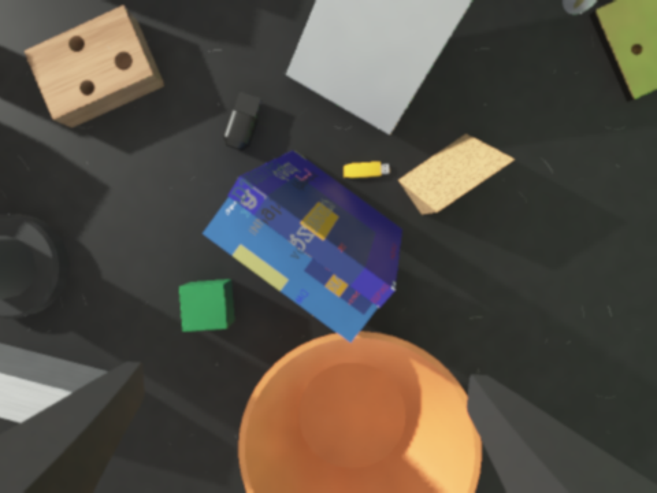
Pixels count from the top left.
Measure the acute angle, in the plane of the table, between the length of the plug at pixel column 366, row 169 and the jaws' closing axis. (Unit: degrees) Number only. 6
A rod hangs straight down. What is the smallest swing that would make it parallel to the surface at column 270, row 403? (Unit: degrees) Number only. 28
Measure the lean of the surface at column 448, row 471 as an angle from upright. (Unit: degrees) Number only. 27
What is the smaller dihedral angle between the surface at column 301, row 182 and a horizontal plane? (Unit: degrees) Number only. 70
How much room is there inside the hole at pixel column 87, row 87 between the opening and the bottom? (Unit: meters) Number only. 0.021
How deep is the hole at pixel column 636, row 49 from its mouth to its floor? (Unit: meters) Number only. 0.008
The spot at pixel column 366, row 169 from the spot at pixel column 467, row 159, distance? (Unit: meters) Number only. 0.081
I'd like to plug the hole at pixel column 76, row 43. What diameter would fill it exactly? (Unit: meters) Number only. 0.013
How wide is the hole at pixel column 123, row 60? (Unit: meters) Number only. 0.015
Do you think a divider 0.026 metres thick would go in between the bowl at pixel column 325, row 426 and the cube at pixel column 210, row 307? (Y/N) Y
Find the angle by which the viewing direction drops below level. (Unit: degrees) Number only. 88
